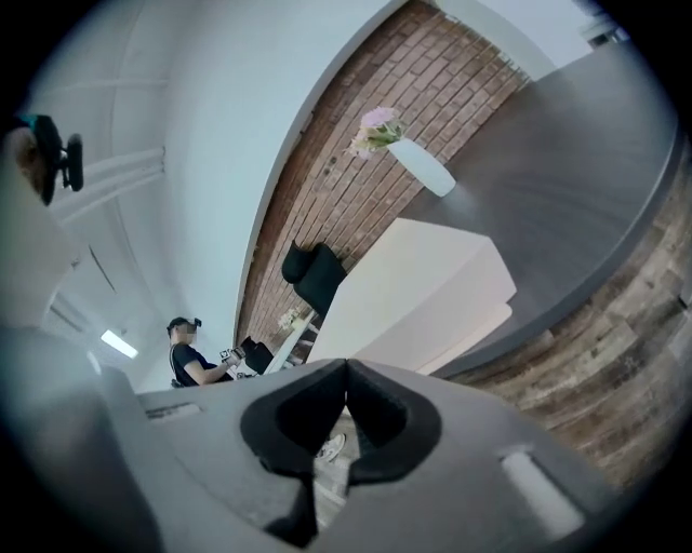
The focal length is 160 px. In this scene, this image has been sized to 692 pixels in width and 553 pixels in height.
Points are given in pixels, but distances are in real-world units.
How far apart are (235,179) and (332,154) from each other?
0.610 metres

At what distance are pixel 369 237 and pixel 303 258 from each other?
1.327 ft

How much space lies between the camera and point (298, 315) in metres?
1.449

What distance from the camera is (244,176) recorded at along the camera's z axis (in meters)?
0.768

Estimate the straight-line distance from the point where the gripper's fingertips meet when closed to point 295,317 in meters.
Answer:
1.362

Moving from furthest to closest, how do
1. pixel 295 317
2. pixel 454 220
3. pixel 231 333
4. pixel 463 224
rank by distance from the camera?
1. pixel 231 333
2. pixel 295 317
3. pixel 454 220
4. pixel 463 224

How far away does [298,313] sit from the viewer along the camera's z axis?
1391 millimetres

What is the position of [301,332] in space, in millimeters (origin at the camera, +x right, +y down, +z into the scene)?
(-334, 406, 1139)

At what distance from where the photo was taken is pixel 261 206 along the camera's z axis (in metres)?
0.873

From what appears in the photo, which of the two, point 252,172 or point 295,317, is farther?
point 295,317

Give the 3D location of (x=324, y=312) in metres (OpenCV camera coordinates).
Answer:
(-0.155, 0.255, 1.137)

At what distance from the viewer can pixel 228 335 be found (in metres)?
2.298

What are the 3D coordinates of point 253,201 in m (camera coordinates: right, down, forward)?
(-0.554, -0.449, 0.845)

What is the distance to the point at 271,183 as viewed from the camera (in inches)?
31.37

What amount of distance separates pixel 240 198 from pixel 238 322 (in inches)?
79.03

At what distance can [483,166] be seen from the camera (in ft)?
0.873

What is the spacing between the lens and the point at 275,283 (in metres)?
1.376

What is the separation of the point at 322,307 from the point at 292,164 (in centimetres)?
91.7

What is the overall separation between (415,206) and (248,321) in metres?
2.322

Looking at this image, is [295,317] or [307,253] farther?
[295,317]

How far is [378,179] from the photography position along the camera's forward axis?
0.726 meters

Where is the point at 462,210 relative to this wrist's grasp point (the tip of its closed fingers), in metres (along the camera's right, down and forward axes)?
(0.232, -0.183, 0.160)

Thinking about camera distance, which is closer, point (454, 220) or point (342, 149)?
point (454, 220)

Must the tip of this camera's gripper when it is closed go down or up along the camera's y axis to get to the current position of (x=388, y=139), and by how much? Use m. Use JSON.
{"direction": "up", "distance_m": 0.396}

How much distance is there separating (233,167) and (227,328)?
2.311 metres

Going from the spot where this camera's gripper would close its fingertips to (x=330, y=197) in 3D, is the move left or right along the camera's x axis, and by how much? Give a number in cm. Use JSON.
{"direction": "left", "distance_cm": 8.3}

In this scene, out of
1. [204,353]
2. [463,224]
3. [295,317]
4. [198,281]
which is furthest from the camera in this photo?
[204,353]
